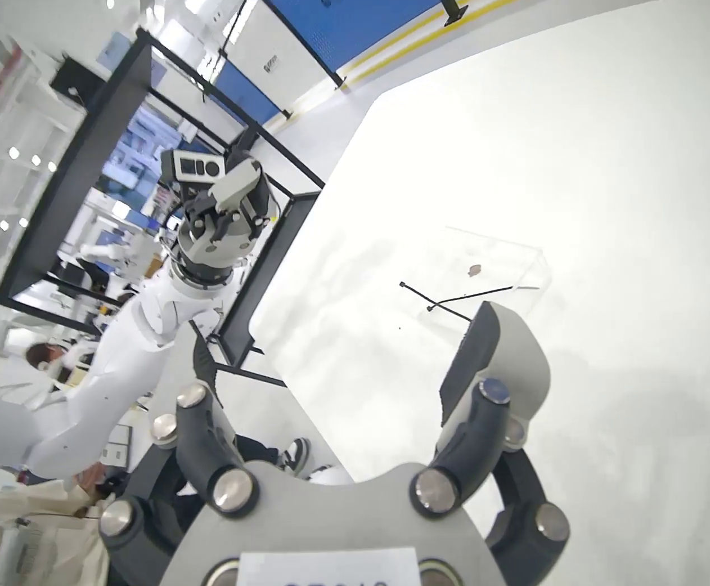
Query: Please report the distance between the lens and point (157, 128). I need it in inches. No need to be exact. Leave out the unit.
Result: 71
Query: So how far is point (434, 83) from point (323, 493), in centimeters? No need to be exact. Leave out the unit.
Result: 58
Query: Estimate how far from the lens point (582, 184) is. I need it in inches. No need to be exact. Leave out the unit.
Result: 9
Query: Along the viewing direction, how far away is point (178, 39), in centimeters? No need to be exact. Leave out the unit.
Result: 244
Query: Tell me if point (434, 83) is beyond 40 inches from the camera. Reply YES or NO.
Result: NO.
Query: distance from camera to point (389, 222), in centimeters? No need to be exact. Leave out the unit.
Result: 39
